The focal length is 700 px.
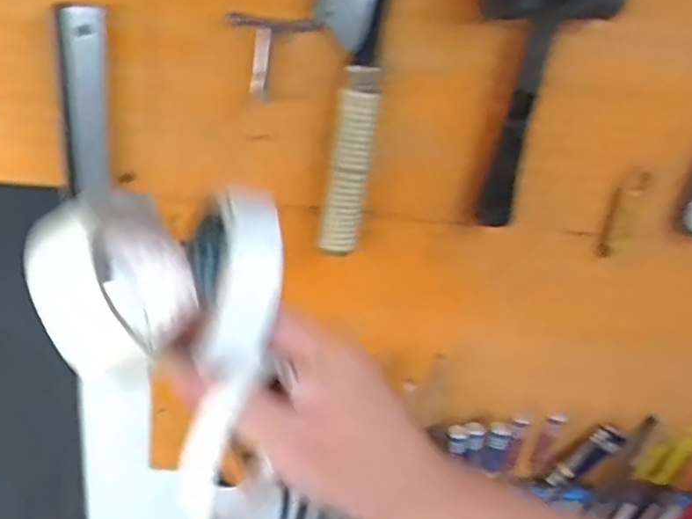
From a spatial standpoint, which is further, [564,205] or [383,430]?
[564,205]

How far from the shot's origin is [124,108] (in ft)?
1.842

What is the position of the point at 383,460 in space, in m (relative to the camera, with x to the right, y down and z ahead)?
(0.018, 0.101, 0.347)

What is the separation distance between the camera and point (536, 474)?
0.788 meters

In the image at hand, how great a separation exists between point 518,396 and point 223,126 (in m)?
0.428

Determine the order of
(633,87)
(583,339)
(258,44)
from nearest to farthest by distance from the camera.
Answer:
(258,44), (633,87), (583,339)

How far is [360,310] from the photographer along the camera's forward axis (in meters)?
0.685

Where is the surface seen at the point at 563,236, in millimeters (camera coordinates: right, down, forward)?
(197, -19, 682)

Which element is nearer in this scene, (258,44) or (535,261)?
(258,44)

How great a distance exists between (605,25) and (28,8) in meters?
0.437

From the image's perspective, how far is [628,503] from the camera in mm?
839

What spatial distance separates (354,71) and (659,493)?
596mm

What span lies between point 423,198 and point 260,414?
347 millimetres

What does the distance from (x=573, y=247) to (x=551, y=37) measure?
0.720 feet

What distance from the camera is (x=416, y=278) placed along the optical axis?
67.8cm

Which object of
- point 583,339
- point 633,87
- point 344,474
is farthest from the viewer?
point 583,339

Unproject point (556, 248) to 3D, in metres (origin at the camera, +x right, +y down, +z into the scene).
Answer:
(0.193, -0.008, 0.690)

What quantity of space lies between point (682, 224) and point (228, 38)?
1.450ft

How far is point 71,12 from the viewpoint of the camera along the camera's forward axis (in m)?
0.506

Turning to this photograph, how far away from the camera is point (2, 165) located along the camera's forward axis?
551 mm

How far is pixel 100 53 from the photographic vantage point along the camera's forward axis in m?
0.523

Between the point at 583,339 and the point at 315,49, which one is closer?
the point at 315,49

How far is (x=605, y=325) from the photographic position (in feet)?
2.466
